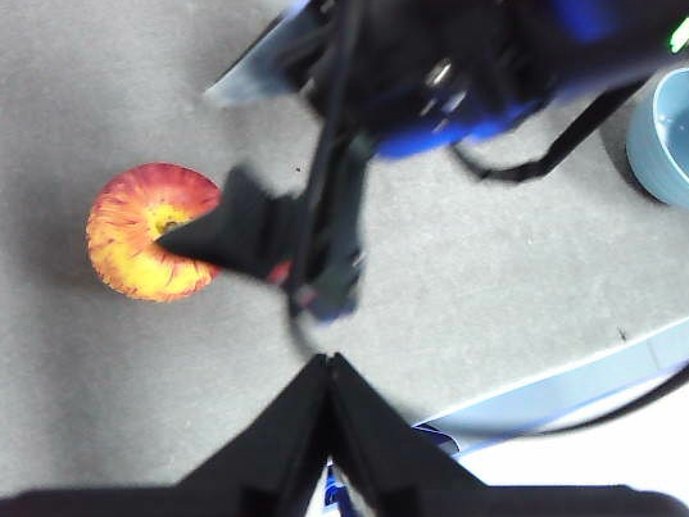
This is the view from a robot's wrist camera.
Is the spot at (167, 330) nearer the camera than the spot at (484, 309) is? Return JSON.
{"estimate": true}
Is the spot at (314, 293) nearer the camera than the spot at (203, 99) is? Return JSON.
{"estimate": true}
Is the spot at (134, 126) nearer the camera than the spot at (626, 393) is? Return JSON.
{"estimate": true}
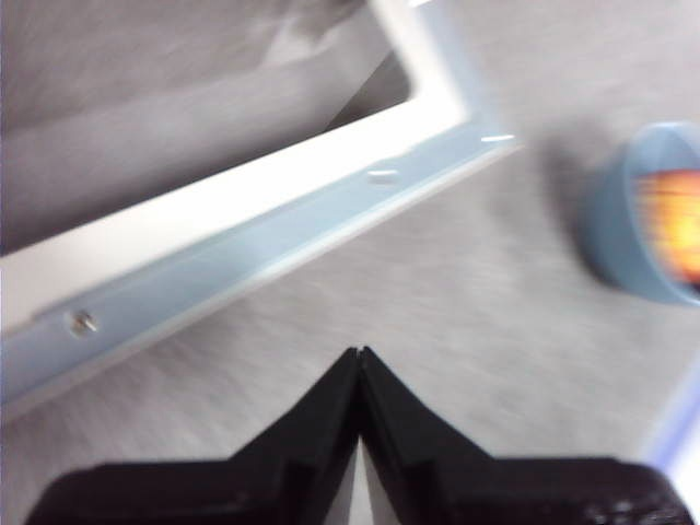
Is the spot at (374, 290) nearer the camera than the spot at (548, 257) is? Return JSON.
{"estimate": true}
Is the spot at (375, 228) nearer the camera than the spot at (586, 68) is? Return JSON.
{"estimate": true}
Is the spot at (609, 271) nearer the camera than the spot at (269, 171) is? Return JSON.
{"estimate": false}
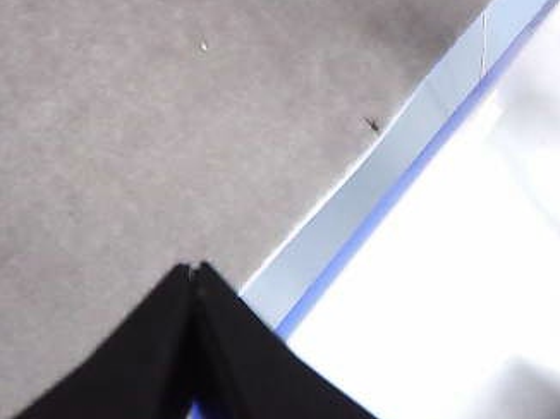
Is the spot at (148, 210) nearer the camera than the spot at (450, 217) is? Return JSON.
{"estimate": true}
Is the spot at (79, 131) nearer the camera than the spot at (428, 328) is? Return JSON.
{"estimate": true}
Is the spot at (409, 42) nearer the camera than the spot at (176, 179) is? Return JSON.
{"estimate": false}
